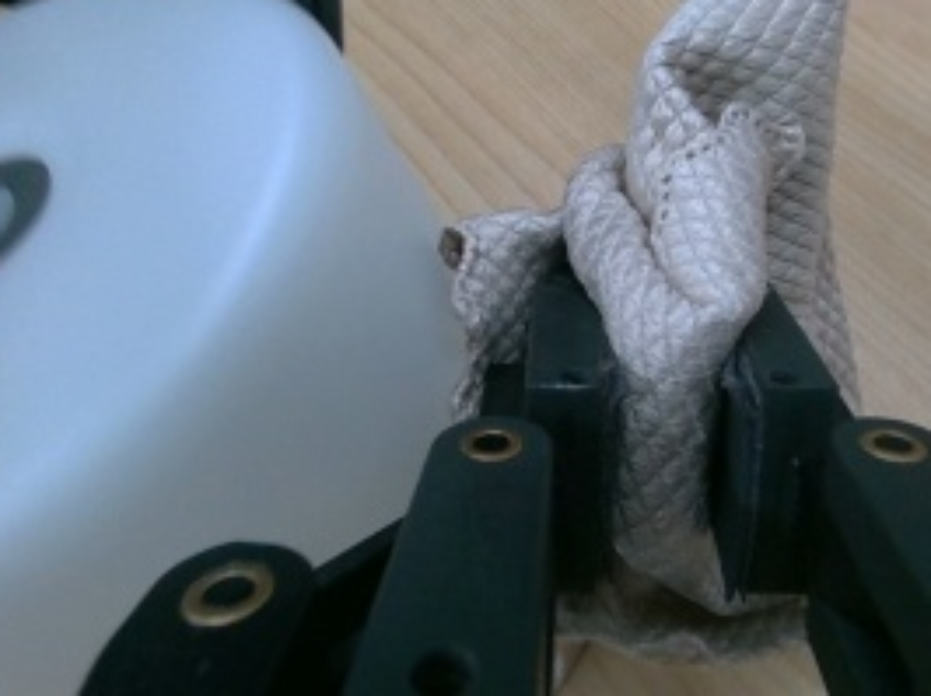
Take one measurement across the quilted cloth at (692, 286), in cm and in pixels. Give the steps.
Real span: about 5.1 cm
Opposite edges: (453, 291), (838, 284)
Span in pixels = sqrt((838 - 453)^2 + (291 - 284)^2) = 385 px
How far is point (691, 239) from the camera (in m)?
0.082
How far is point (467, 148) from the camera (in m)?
0.243
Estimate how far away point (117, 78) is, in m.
0.081
